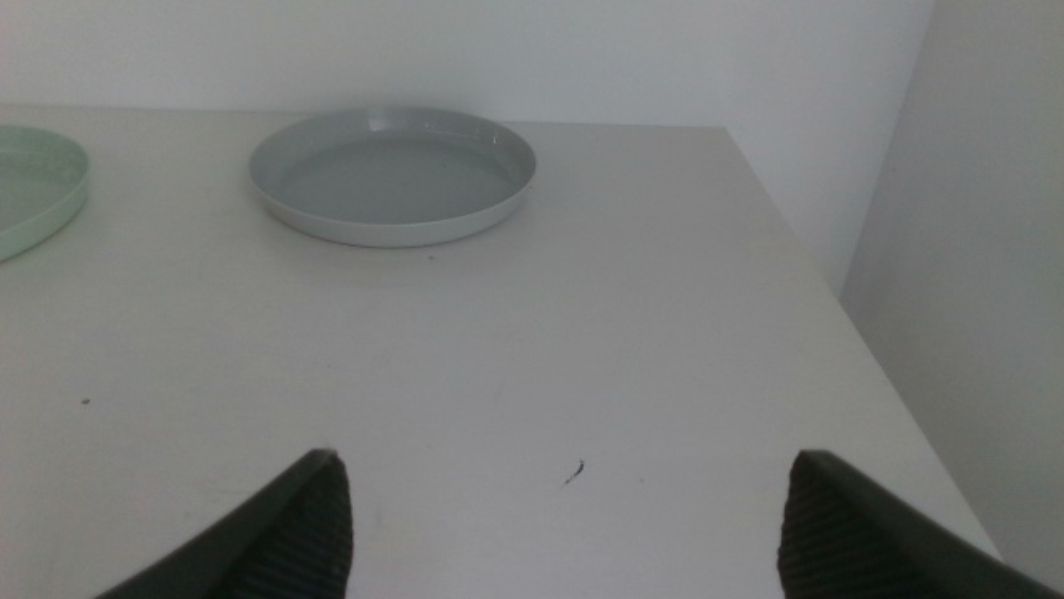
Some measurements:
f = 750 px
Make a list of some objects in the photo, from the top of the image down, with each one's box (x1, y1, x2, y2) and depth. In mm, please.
1. gray round tray: [249, 108, 535, 248]; 521 mm
2. light green round tray: [0, 125, 88, 261]; 503 mm

